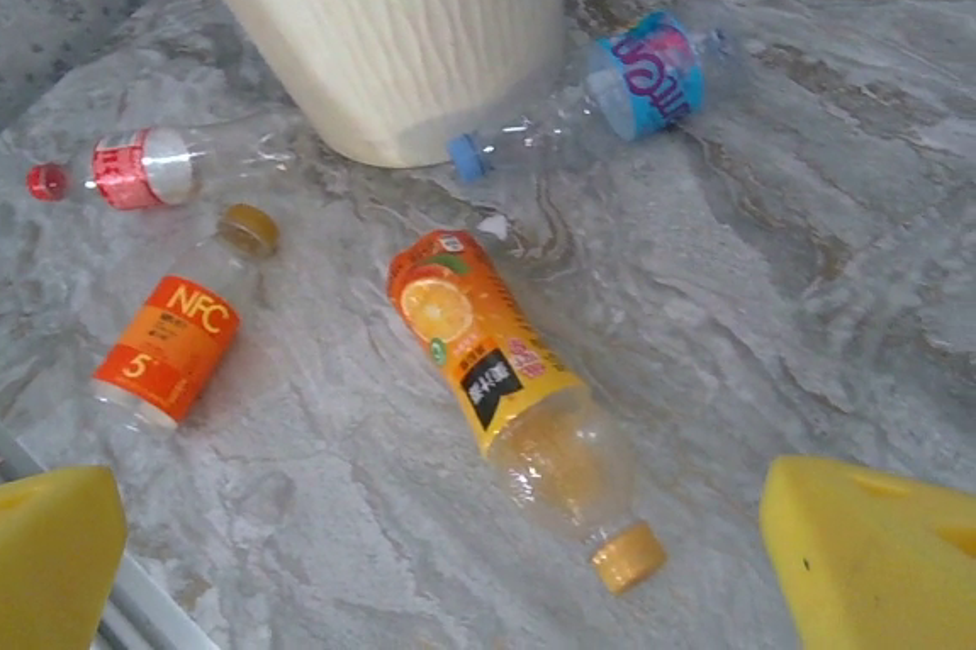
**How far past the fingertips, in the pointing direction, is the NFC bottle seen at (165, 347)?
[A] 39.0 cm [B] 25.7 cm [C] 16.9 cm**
B

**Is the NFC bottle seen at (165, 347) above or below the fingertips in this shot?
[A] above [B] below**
A

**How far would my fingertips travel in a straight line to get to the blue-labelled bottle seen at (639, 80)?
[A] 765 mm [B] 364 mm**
B

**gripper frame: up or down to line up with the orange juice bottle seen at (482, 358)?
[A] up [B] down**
B

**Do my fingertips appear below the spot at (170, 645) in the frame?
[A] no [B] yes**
A

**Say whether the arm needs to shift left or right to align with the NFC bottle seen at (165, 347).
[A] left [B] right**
A

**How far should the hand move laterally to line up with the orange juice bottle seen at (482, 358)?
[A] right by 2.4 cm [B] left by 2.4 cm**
A

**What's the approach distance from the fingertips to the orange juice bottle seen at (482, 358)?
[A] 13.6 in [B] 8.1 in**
B

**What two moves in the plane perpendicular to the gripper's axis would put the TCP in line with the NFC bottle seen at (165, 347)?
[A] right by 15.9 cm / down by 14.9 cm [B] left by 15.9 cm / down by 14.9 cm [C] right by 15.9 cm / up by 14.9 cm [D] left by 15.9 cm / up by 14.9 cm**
B

